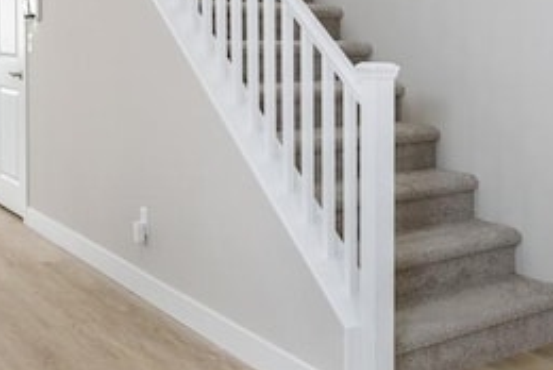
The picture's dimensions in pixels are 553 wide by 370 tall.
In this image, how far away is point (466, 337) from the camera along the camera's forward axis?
9.78 ft

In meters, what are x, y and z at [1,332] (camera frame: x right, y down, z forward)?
(-1.08, 0.57, 3.54)

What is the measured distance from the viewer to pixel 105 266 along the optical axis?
4346mm

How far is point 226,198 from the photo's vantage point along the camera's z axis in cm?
327

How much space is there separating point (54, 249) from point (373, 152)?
277cm

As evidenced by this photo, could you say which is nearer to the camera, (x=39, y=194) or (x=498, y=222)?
(x=498, y=222)

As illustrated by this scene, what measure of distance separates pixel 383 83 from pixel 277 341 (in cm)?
104

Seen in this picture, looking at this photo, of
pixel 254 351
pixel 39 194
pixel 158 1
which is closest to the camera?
pixel 254 351

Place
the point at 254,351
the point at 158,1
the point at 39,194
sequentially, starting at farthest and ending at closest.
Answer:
the point at 39,194, the point at 158,1, the point at 254,351

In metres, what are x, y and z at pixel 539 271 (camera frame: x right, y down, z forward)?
(1.08, 0.35, 3.33)

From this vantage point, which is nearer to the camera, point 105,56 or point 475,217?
point 475,217

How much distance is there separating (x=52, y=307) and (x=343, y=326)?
5.56ft

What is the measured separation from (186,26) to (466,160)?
1.36 m

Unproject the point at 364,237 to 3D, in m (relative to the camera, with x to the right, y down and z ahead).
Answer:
(0.28, 0.16, 2.58)

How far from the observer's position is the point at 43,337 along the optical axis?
3484 mm

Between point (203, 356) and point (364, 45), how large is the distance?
173cm

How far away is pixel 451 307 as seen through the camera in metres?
3.09

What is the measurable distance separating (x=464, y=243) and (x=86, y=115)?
222 cm

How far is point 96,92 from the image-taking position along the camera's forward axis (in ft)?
14.3

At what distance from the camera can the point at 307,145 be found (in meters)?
2.77

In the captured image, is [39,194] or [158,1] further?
[39,194]

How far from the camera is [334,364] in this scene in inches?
107

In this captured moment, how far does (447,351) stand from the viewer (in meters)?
2.94
